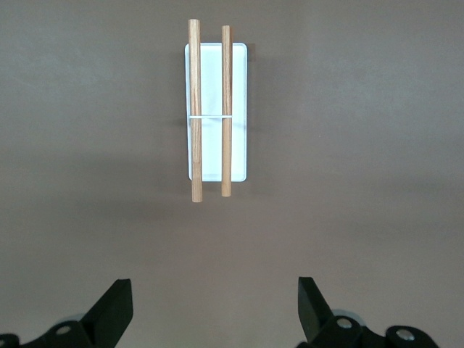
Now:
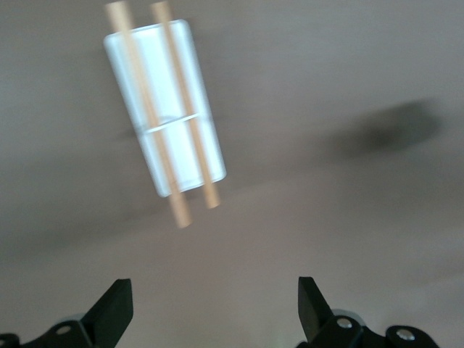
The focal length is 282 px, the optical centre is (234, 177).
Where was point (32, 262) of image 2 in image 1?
[76, 202]
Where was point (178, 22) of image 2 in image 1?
[241, 44]
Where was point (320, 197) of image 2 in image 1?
[327, 225]
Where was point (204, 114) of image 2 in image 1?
[242, 122]
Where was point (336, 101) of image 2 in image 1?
[363, 141]
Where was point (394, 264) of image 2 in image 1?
[390, 317]
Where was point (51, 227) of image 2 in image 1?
[98, 179]
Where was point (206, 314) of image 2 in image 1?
[196, 298]
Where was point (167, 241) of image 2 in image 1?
[182, 220]
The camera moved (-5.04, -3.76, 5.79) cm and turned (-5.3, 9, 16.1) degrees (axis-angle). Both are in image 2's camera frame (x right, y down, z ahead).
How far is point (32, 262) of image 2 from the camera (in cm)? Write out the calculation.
Same point in image 1: (76, 202)
Lens distortion: small
Corrected for the turn = (76, 202) rotated by (5.3, -9, -16.1) degrees = (26, 231)
Parallax in y = 231 - 262 = -31 px
Pixels from centre = 231 - 177 = 54 px
Depth = (focal length × move down - pixels from centre × move ahead) / parallax = (282 × (-3.76) - 54 × 5.79) / (-31) = (-1060.32 - 312.66) / (-31) = -1372.98 / (-31) = 44.3 cm
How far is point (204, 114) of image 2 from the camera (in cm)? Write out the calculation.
Same point in image 1: (242, 122)
Lens distortion: small
Corrected for the turn = (242, 122) rotated by (5.3, -9, -16.1) degrees = (178, 100)
Parallax in x = 178 - 204 = -26 px
Pixels from centre = 178 - 234 = -56 px
Depth = (focal length × move right - pixels from centre × move ahead) / parallax = (282 × (-5.04) - (-56) × 5.79) / (-26) = (-1421.28 - (-324.24)) / (-26) = -1097.04 / (-26) = 42.2 cm
